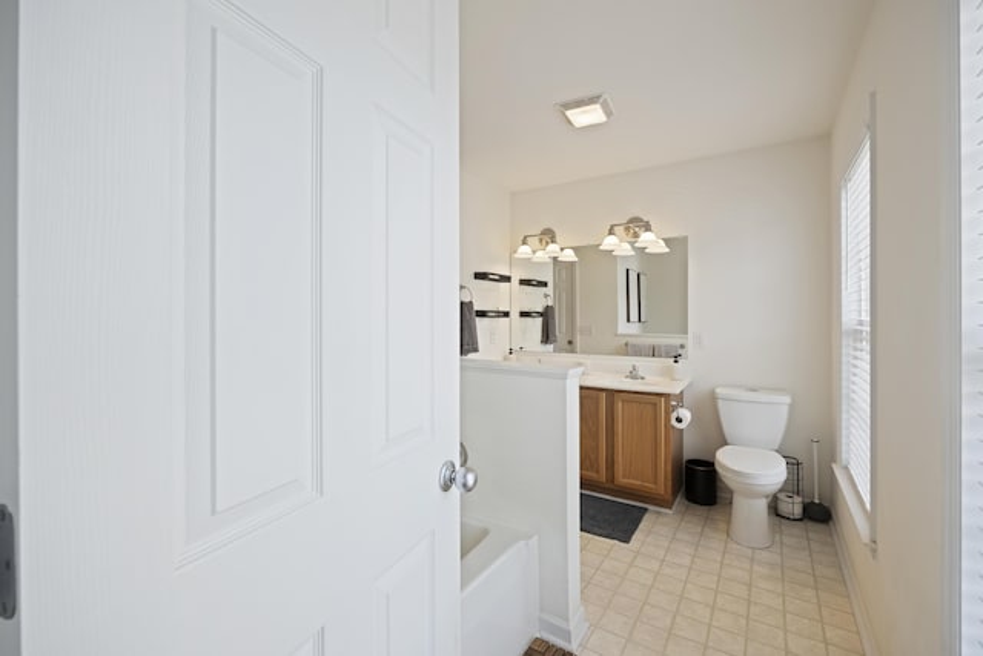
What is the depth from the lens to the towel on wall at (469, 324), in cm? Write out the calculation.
Edge pixels: (467, 300), (469, 354)
Real size across the line of sight ≈ 38.8 cm
Apparent size = √((469 − 467)² + (354 − 300)²) = 54 px
Focal length ≈ 440 px
Distance = focal length × real size / apparent size = 440 × 38.8 / 54 = 316.1 cm
